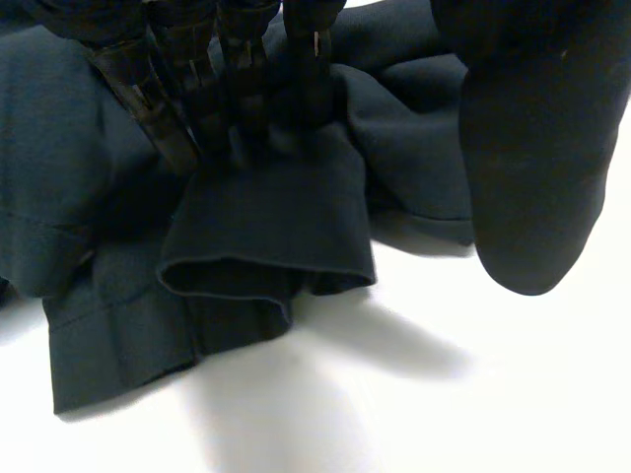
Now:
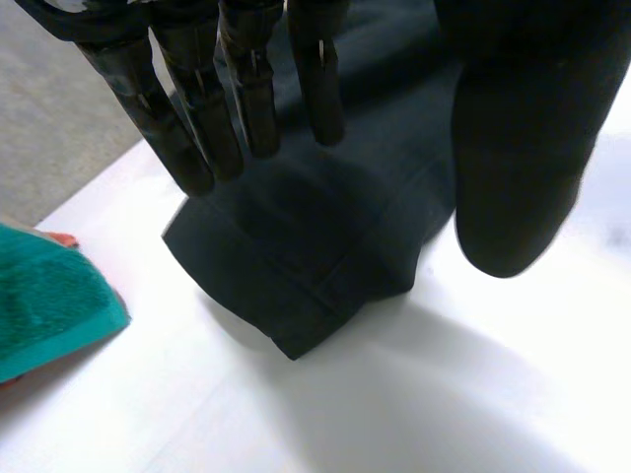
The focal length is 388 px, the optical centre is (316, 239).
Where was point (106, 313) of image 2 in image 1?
out of view
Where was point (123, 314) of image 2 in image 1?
out of view
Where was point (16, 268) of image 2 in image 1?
out of view
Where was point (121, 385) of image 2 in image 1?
out of view
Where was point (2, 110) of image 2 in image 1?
out of view
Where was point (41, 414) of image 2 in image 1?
out of view
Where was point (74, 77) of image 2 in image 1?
out of view
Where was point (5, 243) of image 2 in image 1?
out of view
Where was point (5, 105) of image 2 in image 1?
out of view
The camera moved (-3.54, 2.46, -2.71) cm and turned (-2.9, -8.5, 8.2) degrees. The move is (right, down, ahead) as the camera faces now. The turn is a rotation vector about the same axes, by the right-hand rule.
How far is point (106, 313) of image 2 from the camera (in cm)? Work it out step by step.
In image 1: out of view, so can't triangulate
Depth by eye: about 26.6 cm
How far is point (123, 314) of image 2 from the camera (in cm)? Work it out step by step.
In image 1: out of view, so can't triangulate
Depth by eye: about 27.3 cm
